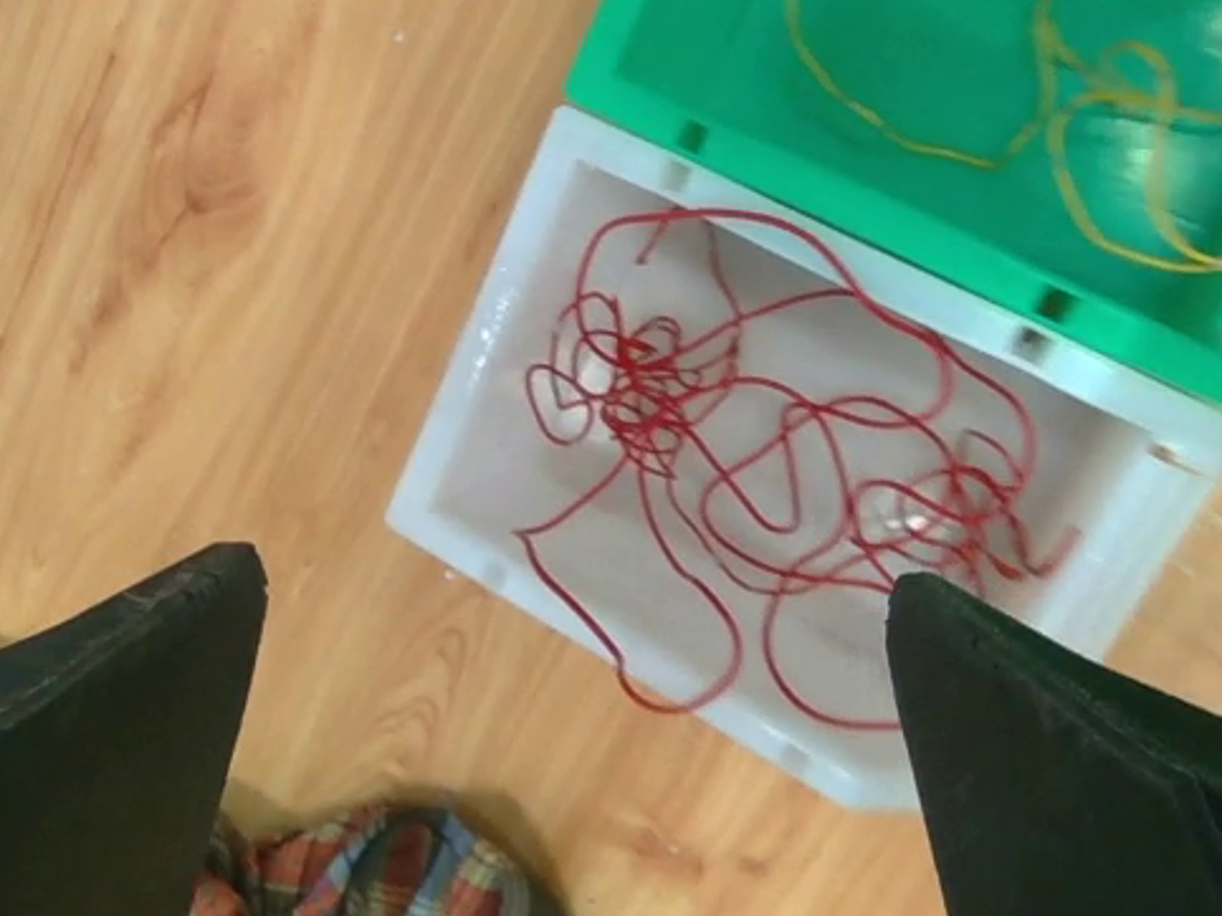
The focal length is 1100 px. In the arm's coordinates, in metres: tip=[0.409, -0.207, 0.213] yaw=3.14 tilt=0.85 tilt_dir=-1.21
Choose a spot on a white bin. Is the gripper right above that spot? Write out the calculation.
White bin: pixel (1142, 444)
Going straight down, the gripper lands at: (824, 453)
Error right in the image ≈ 0.083 m
Error up in the image ≈ 0.010 m
Image right, in the arm's axes = (cos(yaw), sin(yaw)) = (cos(3.14), sin(3.14)) = (-1.000, 0.002)
Image up, in the arm's axes = (-sin(yaw), cos(yaw)) = (-0.002, -1.000)
Move = error right * image right + error up * image up = 0.083 * (-1.000, 0.002) + 0.010 * (-0.002, -1.000) = (-0.083, -0.010) m
New position = tip + move = (0.409, -0.207) + (-0.083, -0.010) = (0.326, -0.217) m
Length of the move = sqrt((-0.083)^2 + (-0.010)^2) = 0.084 m
Lined up (within 0.02 m)? 0.084 >= 0.02, so no
